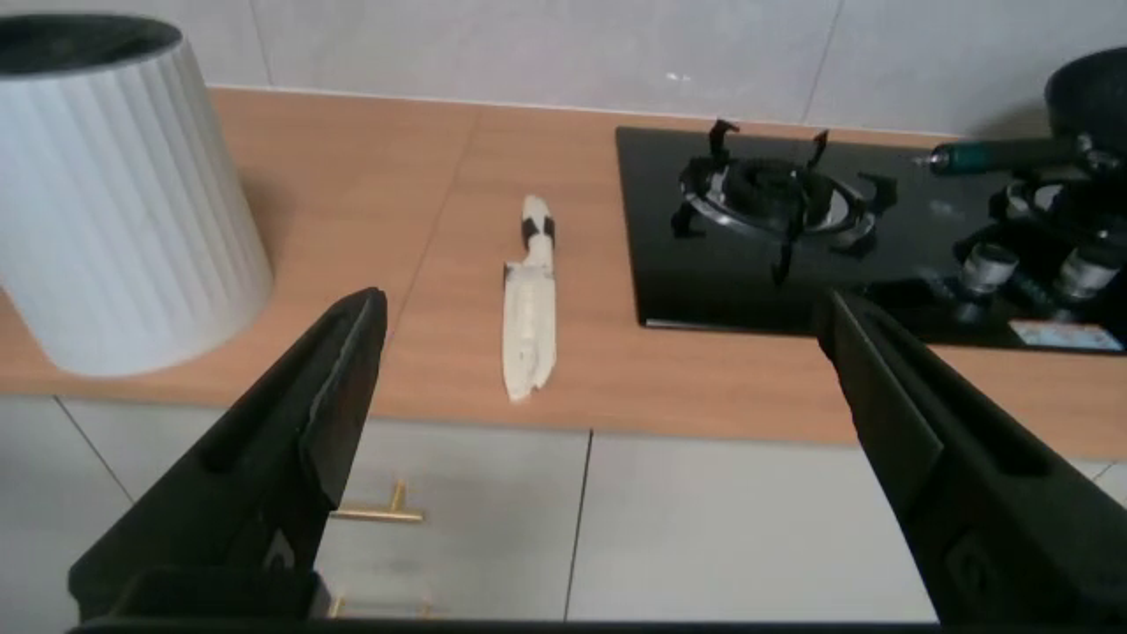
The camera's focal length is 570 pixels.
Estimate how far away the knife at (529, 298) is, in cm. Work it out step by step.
Real size ≈ 4.2 cm
Edges: (504, 298), (555, 298)
Apparent size = 555 − 504 = 51 px
Distance = focal length × real size ÷ apparent size = 570 × 4.2 ÷ 51 = 46.9 cm
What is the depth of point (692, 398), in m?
0.424
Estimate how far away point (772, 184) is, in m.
0.652
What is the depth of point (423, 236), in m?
0.559
